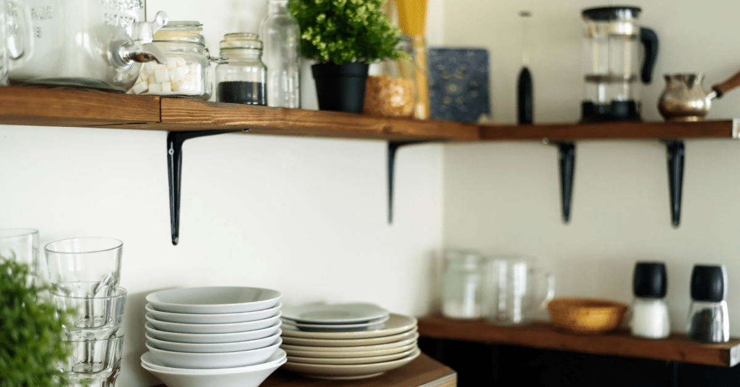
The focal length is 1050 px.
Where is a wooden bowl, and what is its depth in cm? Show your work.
Location: (586, 314)
Edges: (550, 313), (624, 316)
Apparent size = sqrt((624 - 550)^2 + (316 - 313)^2) = 74 px
Real size ≈ 12.9 cm
Depth = focal length * real size / apparent size = 1050 * 12.9 / 74 = 183.0 cm
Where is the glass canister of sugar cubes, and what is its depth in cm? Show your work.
Location: (178, 65)
Edges: (163, 95), (197, 22)
Apparent size = sqrt((197 - 163)^2 + (95 - 22)^2) = 81 px
Real size ≈ 10.6 cm
Depth = focal length * real size / apparent size = 1050 * 10.6 / 81 = 137.4 cm
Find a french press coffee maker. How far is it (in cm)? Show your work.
Location: (615, 63)
Edges: (611, 121), (618, 7)
Apparent size = sqrt((618 - 611)^2 + (121 - 7)^2) = 114 px
Real size ≈ 20.0 cm
Depth = focal length * real size / apparent size = 1050 * 20.0 / 114 = 184.2 cm
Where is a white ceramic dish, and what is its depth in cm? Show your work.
Location: (163, 368)
Edges: (143, 365), (284, 362)
Apparent size = sqrt((284 - 143)^2 + (365 - 362)^2) = 141 px
Real size ≈ 19.6 cm
Depth = focal length * real size / apparent size = 1050 * 19.6 / 141 = 146.0 cm
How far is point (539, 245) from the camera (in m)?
1.985
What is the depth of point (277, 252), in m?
1.707
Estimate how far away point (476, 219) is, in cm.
204.9
